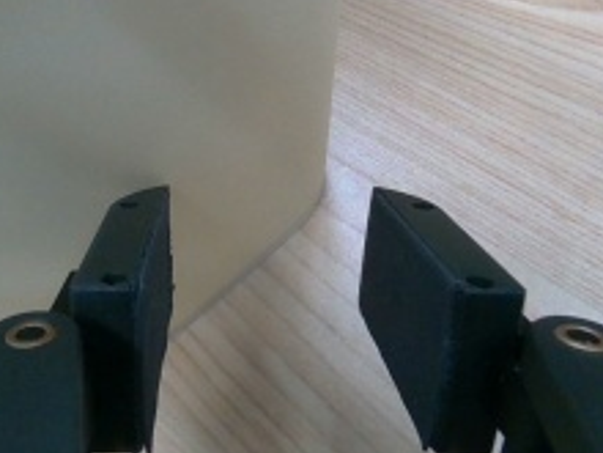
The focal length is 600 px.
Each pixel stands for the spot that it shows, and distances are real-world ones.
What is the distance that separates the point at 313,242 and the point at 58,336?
10.4cm

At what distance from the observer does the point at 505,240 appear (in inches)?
6.51

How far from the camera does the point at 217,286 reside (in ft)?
0.52

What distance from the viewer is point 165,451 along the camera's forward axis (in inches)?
5.56

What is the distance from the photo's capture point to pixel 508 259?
163mm

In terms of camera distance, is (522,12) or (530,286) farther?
(522,12)

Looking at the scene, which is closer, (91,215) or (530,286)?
(91,215)

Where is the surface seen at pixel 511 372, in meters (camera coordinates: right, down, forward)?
(0.026, 0.018, 0.079)

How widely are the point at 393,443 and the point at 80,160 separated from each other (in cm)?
9.6

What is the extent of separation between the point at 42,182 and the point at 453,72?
0.461ft

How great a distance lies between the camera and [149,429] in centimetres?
8.0

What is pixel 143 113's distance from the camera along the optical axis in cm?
9.7

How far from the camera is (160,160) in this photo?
10.9 centimetres

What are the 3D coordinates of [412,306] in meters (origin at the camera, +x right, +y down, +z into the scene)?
(0.015, 0.011, 0.089)

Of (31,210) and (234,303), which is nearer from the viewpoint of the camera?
(31,210)

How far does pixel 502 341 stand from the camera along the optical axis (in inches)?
3.13

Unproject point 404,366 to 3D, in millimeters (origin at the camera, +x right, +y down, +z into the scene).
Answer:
(15, 21, 92)

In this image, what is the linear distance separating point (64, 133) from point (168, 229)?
25 millimetres

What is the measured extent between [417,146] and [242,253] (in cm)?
6.2

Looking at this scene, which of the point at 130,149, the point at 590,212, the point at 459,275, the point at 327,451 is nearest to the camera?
the point at 459,275

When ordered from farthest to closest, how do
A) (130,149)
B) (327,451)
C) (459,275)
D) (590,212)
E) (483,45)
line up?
(483,45) > (590,212) > (327,451) > (130,149) > (459,275)

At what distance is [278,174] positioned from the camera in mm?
149

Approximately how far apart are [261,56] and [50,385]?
0.247ft
